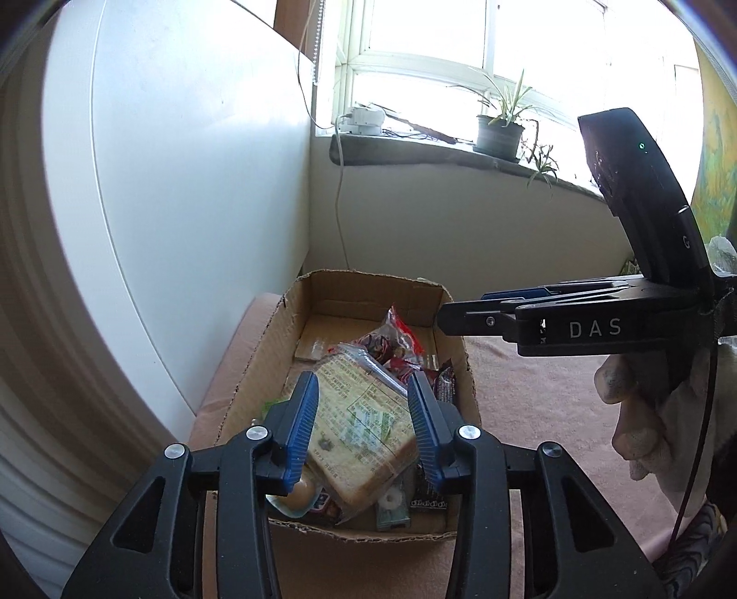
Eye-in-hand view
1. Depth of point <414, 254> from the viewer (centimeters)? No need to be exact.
I'd estimate 77 centimeters.
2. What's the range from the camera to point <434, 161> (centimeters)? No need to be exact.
Estimated at 63 centimeters.
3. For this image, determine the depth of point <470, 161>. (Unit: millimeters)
Maybe 622 millimeters.
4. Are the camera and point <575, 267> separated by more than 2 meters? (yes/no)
no
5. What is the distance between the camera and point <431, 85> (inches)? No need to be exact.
42 inches.
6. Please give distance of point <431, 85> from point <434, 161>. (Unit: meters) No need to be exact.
Roughly 0.86 meters in a straight line.
